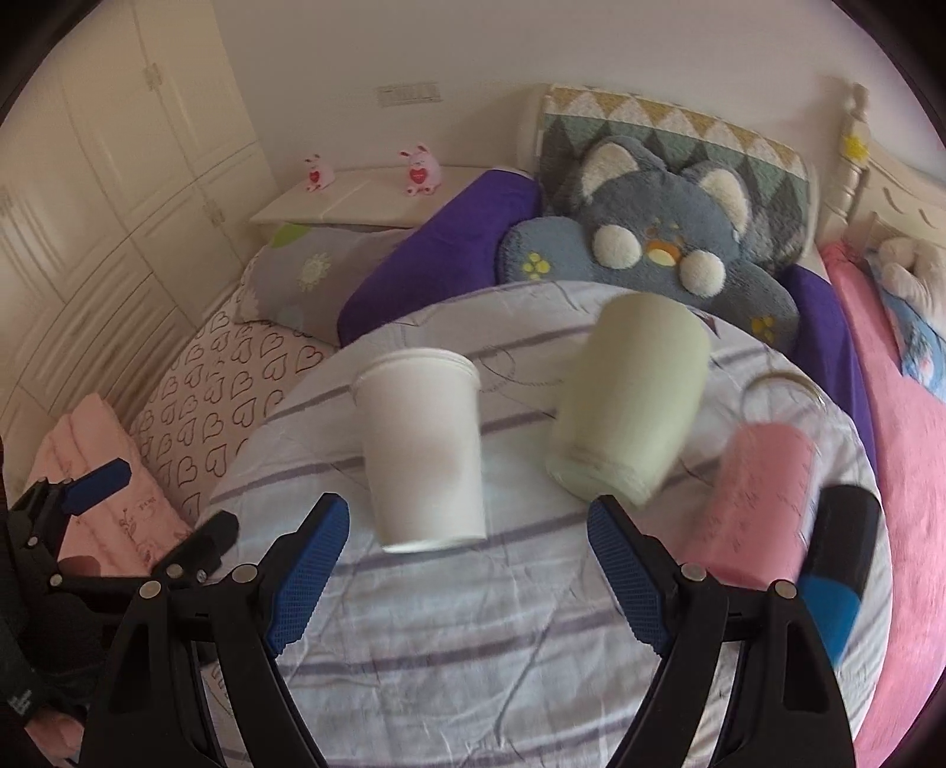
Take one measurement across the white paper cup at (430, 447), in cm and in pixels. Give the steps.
True span ~ 5.8 cm
Edges: (364, 459), (479, 440)
Span in pixels = sqrt((479 - 364)**2 + (459 - 440)**2) = 117 px
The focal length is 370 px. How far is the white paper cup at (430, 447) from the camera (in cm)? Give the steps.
Distance = focal length * true span / span in pixels = 370 * 5.8 / 117 = 18.3 cm
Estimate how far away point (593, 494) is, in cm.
18.0
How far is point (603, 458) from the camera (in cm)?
15.3
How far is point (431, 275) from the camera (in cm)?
56.6
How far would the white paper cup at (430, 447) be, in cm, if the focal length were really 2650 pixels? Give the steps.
Distance = focal length * true span / span in pixels = 2650 * 5.8 / 117 = 131.4 cm
